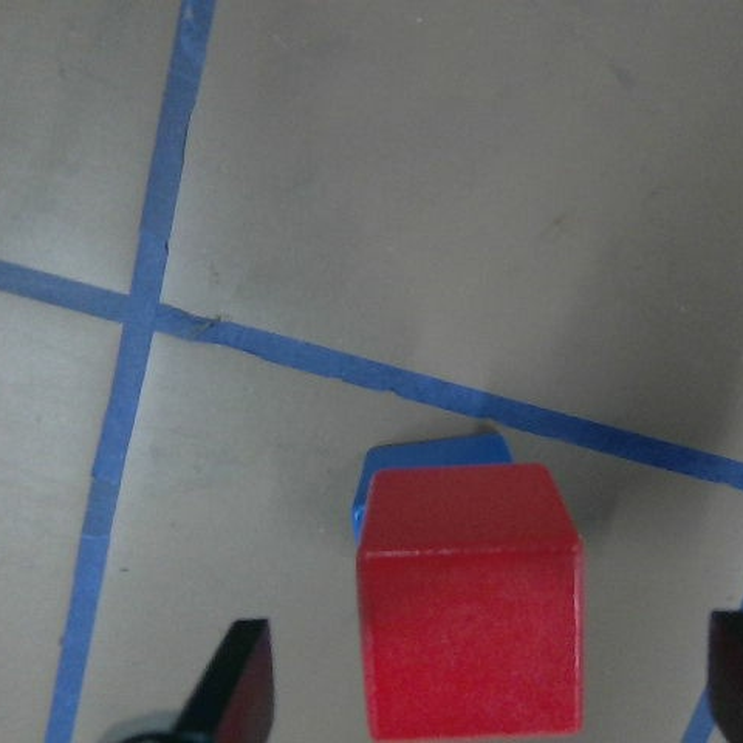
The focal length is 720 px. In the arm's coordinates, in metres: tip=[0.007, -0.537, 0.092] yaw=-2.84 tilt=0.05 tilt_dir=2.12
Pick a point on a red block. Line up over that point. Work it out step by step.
Red block: at (471, 553)
Going straight down, the gripper lands at: (484, 630)
Error right in the image ≈ -0.003 m
Error up in the image ≈ 0.018 m
Image right, in the arm's axes = (cos(yaw), sin(yaw)) = (cos(-2.84), sin(-2.84)) = (-0.955, -0.297)
Image up, in the arm's axes = (-sin(yaw), cos(yaw)) = (0.297, -0.955)
Move = error right × image right + error up × image up = -0.003 × (-0.955, -0.297) + 0.018 × (0.297, -0.955) = (0.008, -0.016) m
New position = tip + move = (0.007, -0.537) + (0.008, -0.016) = (0.015, -0.553) m
Distance to move = √(0.008² + (-0.016)²) = 0.018 m
Lined up already (within 0.02 m)? 0.018 < 0.02, so yes
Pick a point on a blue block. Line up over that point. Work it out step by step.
Blue block: at (468, 449)
Going straight down, the gripper lands at: (484, 630)
Error right in the image ≈ 0.002 m
Error up in the image ≈ 0.018 m
Image right, in the arm's axes = (cos(yaw), sin(yaw)) = (cos(-2.84), sin(-2.84)) = (-0.955, -0.297)
Image up, in the arm's axes = (-sin(yaw), cos(yaw)) = (0.297, -0.955)
Move = error right × image right + error up × image up = 0.002 × (-0.955, -0.297) + 0.018 × (0.297, -0.955) = (0.003, -0.018) m
New position = tip + move = (0.007, -0.537) + (0.003, -0.018) = (0.010, -0.555) m
Distance to move = √(0.003² + (-0.018)²) = 0.018 m
Lined up already (within 0.02 m)? 0.018 < 0.02, so yes
